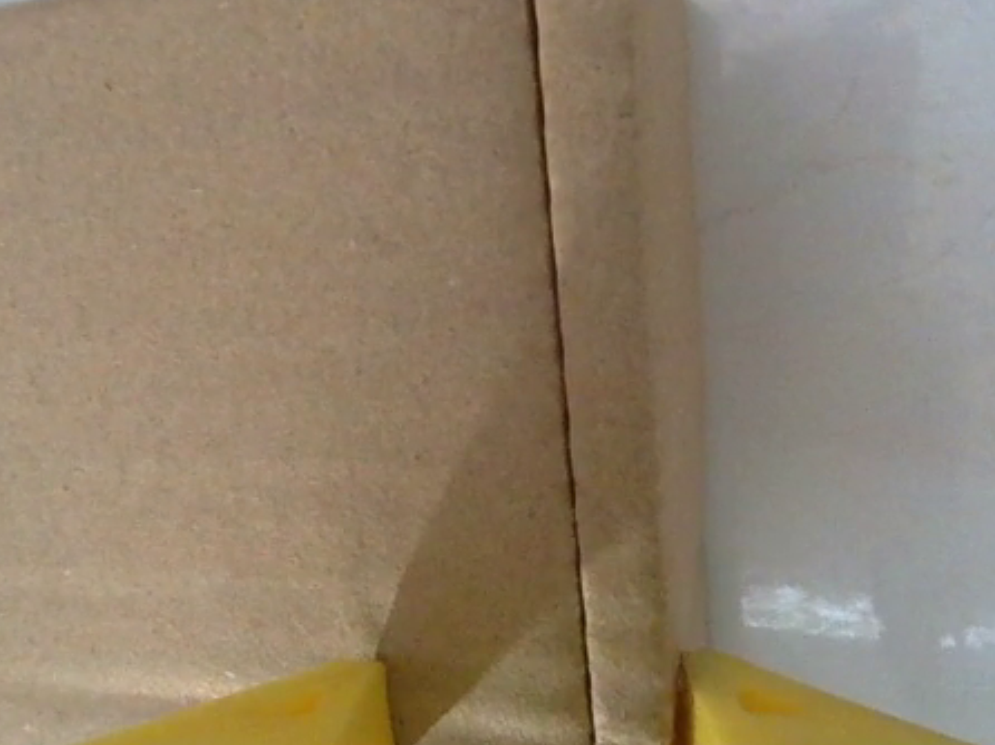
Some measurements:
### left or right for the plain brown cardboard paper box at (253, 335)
Left

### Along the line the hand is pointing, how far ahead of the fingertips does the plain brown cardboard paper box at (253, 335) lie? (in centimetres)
2.0 centimetres

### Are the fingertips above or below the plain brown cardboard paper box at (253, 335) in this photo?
Below

